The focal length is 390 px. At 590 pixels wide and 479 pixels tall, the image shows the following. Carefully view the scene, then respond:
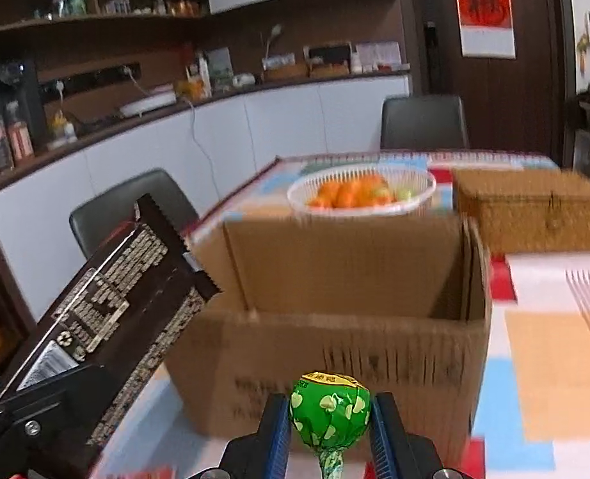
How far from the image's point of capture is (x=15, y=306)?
3.103 feet

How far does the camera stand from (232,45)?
2.256 meters

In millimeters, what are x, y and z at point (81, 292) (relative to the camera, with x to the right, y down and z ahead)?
(-84, 18, 138)

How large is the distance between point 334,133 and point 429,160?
3.466ft

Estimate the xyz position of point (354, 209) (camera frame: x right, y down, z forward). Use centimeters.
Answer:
(8.9, -4.6, 59.2)

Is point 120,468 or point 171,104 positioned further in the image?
point 171,104

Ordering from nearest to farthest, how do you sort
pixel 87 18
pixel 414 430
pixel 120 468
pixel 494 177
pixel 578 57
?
pixel 414 430 < pixel 120 468 < pixel 494 177 < pixel 87 18 < pixel 578 57

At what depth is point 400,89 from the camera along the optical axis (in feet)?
6.027

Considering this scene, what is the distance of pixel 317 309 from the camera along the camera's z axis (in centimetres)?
39.0

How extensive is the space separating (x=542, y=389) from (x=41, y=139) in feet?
5.418

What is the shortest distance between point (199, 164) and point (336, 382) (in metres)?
1.723

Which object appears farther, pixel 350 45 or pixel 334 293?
pixel 350 45

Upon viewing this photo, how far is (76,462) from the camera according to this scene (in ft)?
0.392

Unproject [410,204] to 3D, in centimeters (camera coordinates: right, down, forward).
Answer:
(16.6, -5.3, 55.5)

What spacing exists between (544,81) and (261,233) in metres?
2.394

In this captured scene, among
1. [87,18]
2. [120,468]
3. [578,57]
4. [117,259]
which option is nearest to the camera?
[117,259]

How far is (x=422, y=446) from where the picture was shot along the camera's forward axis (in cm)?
8.2

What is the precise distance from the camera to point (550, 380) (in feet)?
0.993

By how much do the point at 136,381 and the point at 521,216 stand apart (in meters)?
0.528

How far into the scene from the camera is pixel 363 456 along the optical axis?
0.267 metres

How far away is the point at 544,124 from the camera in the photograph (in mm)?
2033

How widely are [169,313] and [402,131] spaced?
1663 millimetres
